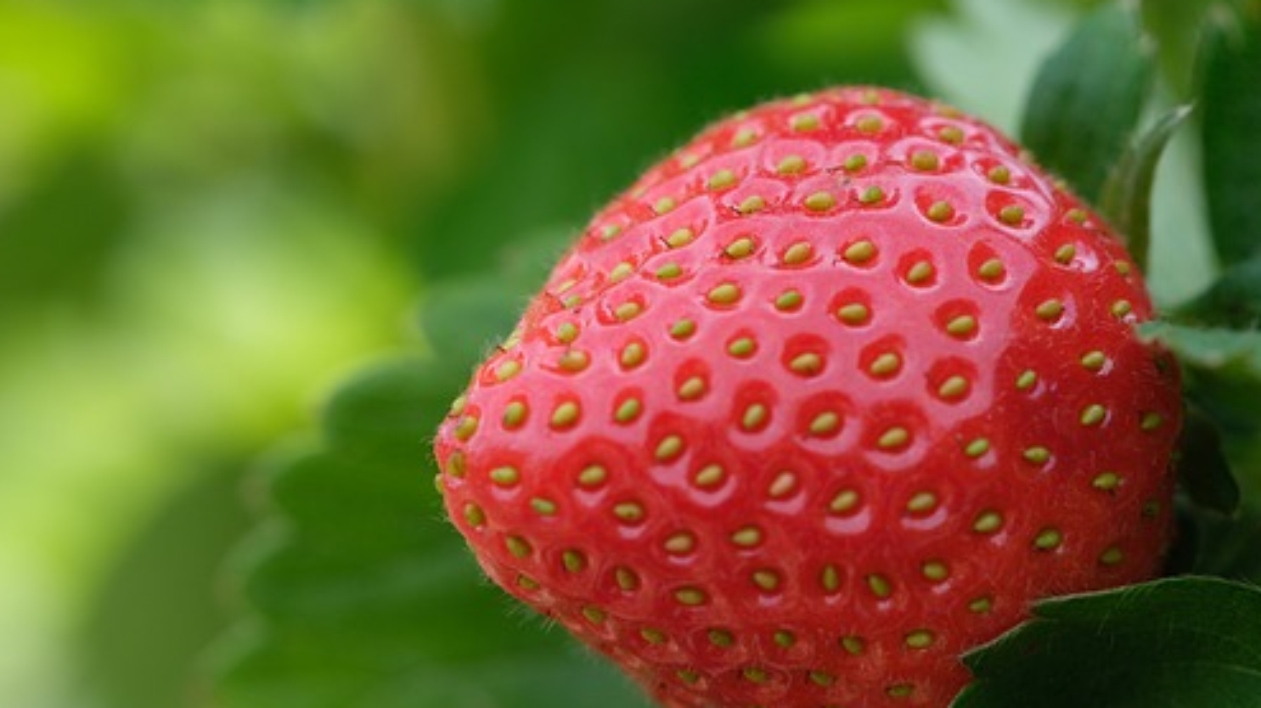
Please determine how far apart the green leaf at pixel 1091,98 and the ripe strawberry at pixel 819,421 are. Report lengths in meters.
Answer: 0.03 m
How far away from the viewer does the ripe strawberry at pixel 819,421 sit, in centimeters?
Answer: Somewhere near 16 cm.
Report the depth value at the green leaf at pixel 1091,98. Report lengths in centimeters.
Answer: Its depth is about 18 cm.
